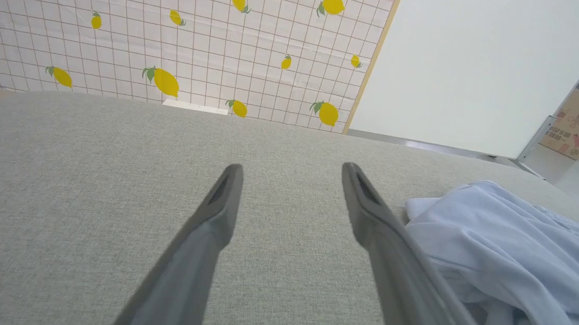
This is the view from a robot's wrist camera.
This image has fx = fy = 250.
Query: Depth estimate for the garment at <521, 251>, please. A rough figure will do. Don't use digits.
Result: twenty centimetres
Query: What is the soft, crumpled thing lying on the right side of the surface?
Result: A piece of cloth or clothing
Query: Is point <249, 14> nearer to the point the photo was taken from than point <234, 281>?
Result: no
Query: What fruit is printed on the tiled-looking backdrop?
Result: Lemons
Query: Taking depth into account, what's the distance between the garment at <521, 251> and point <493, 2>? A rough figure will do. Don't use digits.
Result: one hundred twenty centimetres
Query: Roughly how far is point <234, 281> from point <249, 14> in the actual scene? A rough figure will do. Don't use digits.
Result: seventy-eight centimetres
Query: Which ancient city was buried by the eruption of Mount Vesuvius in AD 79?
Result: Pompeii
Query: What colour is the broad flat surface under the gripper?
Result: Grey
